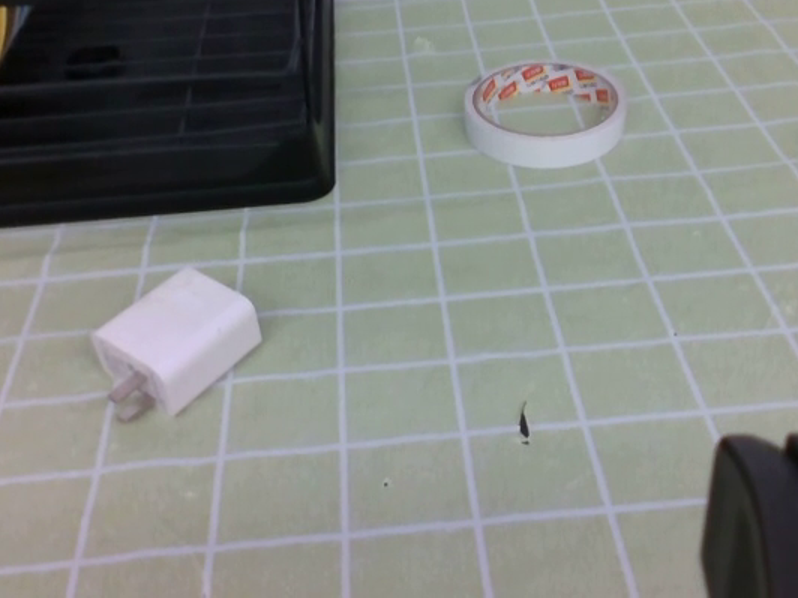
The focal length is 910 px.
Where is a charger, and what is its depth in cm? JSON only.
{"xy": [176, 340], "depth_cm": 37.4}
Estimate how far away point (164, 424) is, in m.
0.375
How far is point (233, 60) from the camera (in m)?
0.591
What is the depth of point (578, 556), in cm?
32.6
